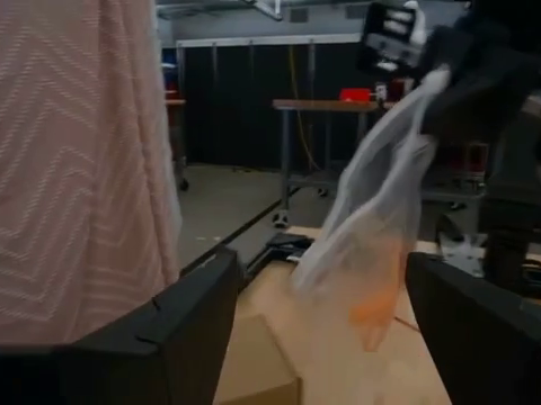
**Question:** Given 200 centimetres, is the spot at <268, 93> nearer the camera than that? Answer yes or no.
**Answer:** no

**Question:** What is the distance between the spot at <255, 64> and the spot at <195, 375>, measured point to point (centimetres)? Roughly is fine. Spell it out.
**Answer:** four hundred seventy-two centimetres

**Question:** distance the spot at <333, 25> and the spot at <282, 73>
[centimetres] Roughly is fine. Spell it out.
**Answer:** one hundred ten centimetres

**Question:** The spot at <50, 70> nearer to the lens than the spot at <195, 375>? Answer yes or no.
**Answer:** no

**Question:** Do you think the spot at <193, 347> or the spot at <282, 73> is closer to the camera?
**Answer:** the spot at <193, 347>

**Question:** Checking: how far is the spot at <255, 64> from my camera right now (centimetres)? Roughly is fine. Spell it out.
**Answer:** four hundred forty-six centimetres

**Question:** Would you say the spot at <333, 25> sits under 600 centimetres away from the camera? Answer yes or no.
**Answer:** yes

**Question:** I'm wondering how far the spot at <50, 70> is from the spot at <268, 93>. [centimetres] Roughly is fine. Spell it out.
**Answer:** three hundred seventy-one centimetres

